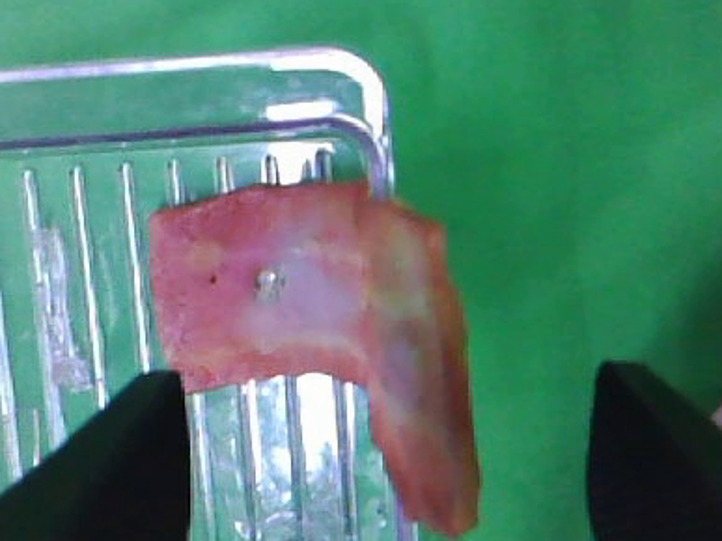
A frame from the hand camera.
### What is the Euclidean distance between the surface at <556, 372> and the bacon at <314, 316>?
0.055 metres.

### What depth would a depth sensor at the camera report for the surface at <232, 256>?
0.203 metres.

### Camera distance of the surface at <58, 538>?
0.082 metres.

